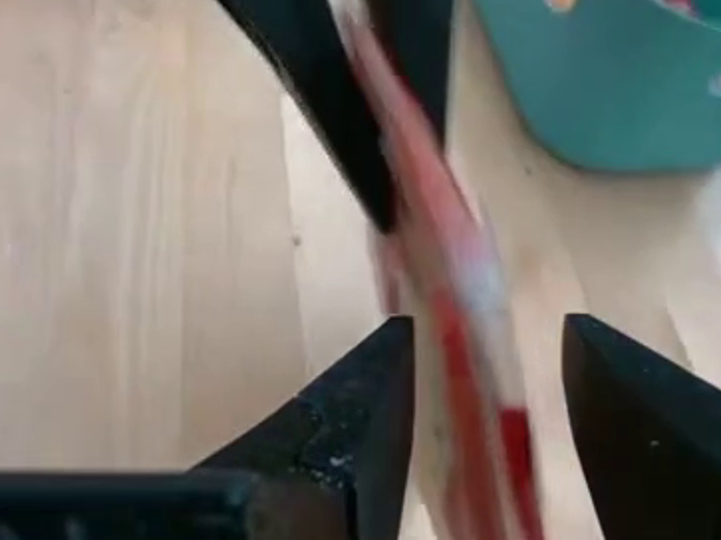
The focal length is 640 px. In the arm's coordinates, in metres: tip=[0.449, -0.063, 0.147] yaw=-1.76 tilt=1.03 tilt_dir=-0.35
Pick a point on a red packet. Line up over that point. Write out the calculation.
Red packet: at (471, 443)
Spot straight below the gripper: (486, 338)
Gap right in the picture ≈ -0.001 m
Gap up in the picture ≈ -0.015 m
Picture right, in the arm's axes = (cos(yaw), sin(yaw)) = (cos(-1.76), sin(-1.76)) = (-0.188, -0.982)
Picture up, in the arm's axes = (-sin(yaw), cos(yaw)) = (0.982, -0.188)
Move = gap right × picture right + gap up × picture up = -0.001 × (-0.188, -0.982) + (-0.015) × (0.982, -0.188) = (-0.015, 0.004) m
Target = tip + move = (0.449, -0.063) + (-0.015, 0.004) = (0.434, -0.059) m
Length of the move = √((-0.015)² + 0.004²) = 0.016 m
Lined up before the move (within 0.02 m)? 0.016 < 0.02, so yes
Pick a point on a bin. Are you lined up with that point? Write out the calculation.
Bin: at (612, 64)
Spot straight below the gripper: (486, 338)
Gap right in the picture ≈ 0.100 m
Gap up in the picture ≈ 0.193 m
Picture right, in the arm's axes = (cos(yaw), sin(yaw)) = (cos(-1.76), sin(-1.76)) = (-0.188, -0.982)
Picture up, in the arm's axes = (-sin(yaw), cos(yaw)) = (0.982, -0.188)
Move = gap right × picture right + gap up × picture up = 0.100 × (-0.188, -0.982) + 0.193 × (0.982, -0.188) = (0.171, -0.134) m
Target = tip + move = (0.449, -0.063) + (0.171, -0.134) = (0.620, -0.197) m
Length of the move = √(0.171² + (-0.134)²) = 0.217 m
Lined up (within 0.02 m)? 0.217 ≥ 0.02, so no
